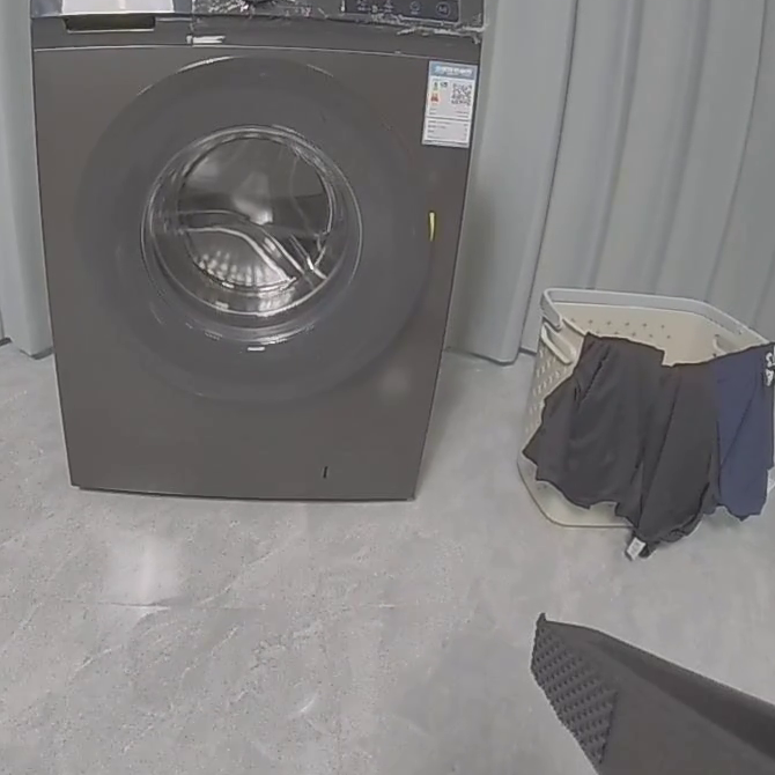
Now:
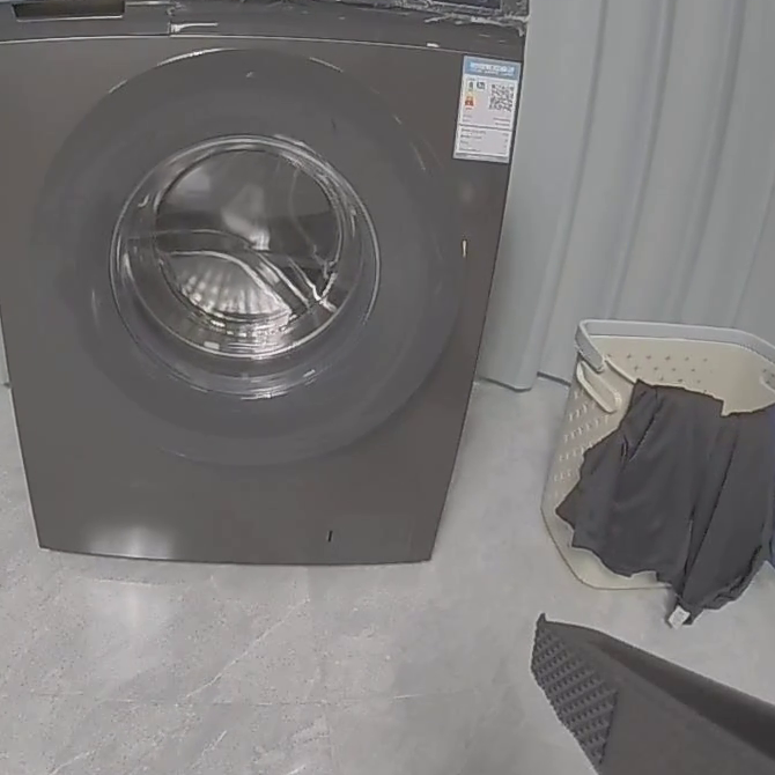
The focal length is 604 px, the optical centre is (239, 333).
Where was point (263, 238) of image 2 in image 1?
[266, 217]
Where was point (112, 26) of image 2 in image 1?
[143, 38]
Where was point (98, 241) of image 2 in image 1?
[128, 220]
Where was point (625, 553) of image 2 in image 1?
[582, 485]
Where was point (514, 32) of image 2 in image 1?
[471, 41]
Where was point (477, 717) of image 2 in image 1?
[452, 623]
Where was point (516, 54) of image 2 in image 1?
[474, 59]
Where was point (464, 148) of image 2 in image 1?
[430, 136]
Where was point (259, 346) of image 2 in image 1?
[263, 306]
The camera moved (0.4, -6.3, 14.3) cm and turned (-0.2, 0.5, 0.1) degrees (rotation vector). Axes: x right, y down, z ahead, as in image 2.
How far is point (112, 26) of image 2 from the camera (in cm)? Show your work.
Match in image 1: (143, 38)
Lens distortion: too large to triangulate
Depth by eye ≈ 56.5 cm
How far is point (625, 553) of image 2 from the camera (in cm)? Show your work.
Match in image 1: (582, 485)
Lens distortion: too large to triangulate
Depth by eye ≈ 68.9 cm
